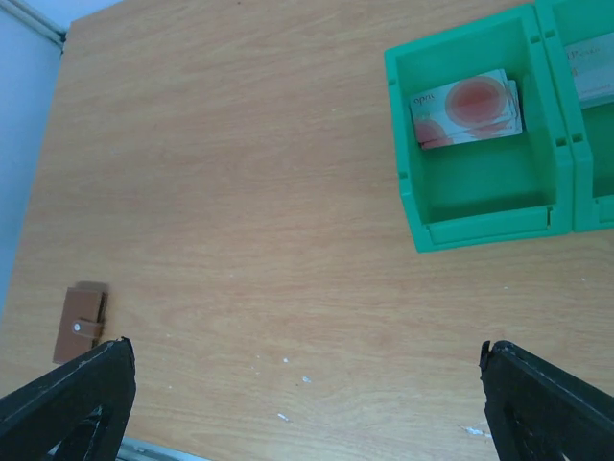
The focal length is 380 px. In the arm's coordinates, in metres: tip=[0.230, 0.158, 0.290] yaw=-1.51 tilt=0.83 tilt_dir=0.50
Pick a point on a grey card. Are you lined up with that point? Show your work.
Grey card: at (595, 71)
Going straight down, the gripper lands at: (436, 343)
Gap right in the picture ~ 0.151 m
Gap up in the picture ~ 0.224 m
Picture right, in the arm's axes = (cos(yaw), sin(yaw)) = (cos(-1.51), sin(-1.51)) = (0.061, -0.998)
Picture up, in the arm's axes = (-sin(yaw), cos(yaw)) = (0.998, 0.061)
Move = gap right * picture right + gap up * picture up = 0.151 * (0.061, -0.998) + 0.224 * (0.998, 0.061) = (0.233, -0.137) m
Target = tip + move = (0.230, 0.158) + (0.233, -0.137) = (0.463, 0.021) m
Length of the move = sqrt(0.233**2 + (-0.137)**2) = 0.270 m
Lined up (within 0.02 m)? 0.270 >= 0.02, so no
